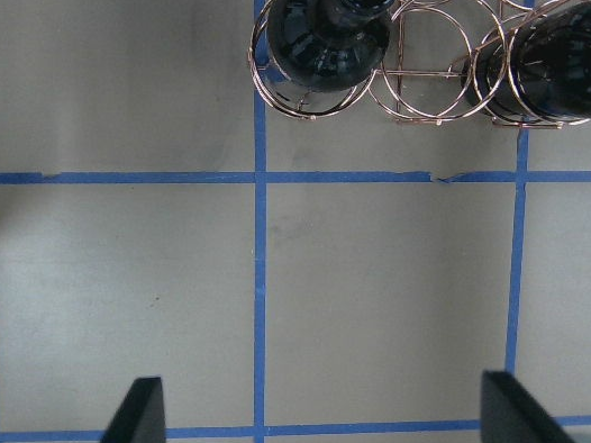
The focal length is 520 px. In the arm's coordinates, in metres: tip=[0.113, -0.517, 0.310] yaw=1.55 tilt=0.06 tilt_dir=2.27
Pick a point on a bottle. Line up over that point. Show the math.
Bottle: at (328, 19)
Where the gripper would land: (279, 240)
Offset right in the image ≈ 0.018 m
Offset up in the image ≈ 0.137 m
Image right, in the arm's axes = (cos(yaw), sin(yaw)) = (cos(1.55), sin(1.55)) = (0.021, 1.000)
Image up, in the arm's axes = (-sin(yaw), cos(yaw)) = (-1.000, 0.021)
Move = offset right × image right + offset up × image up = 0.018 × (0.021, 1.000) + 0.137 × (-1.000, 0.021) = (-0.137, 0.021) m
Target = tip + move = (0.113, -0.517) + (-0.137, 0.021) = (-0.024, -0.496) m
Length of the move = √((-0.137)² + 0.021²) = 0.139 m
Lined up already (within 0.02 m)? 0.139 ≥ 0.02, so no
